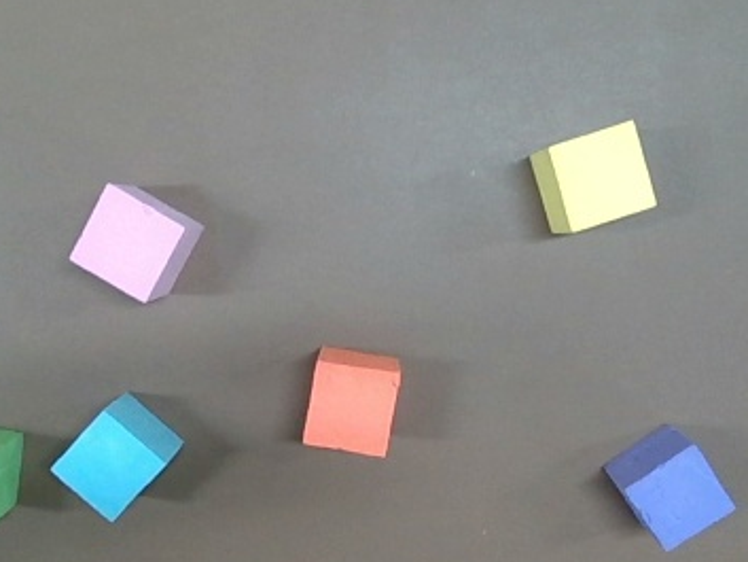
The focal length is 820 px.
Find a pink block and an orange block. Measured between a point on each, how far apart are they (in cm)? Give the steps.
Pink block: pixel (138, 240), depth ≈ 55.0 cm
Orange block: pixel (354, 389), depth ≈ 56.7 cm
Gap across the image ≈ 17.6 cm
Depth gap = 56.7 - 55.0 = 1.7 cm
Straight-line distance = √(gap across the image² + depth gap²) = √(17.6² + 1.7²) = 17.7 cm
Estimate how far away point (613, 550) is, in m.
0.65
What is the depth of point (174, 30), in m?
0.59
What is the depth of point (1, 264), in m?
0.62
